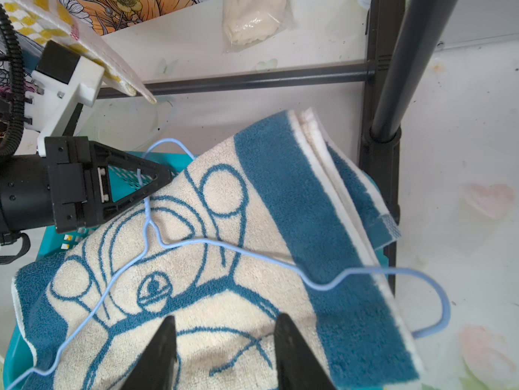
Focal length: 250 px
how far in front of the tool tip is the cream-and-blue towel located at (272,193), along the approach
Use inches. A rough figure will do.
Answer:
Approx. 4 in.
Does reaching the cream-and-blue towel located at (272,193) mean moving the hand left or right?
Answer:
Right.
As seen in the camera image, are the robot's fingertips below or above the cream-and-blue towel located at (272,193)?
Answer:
Below.
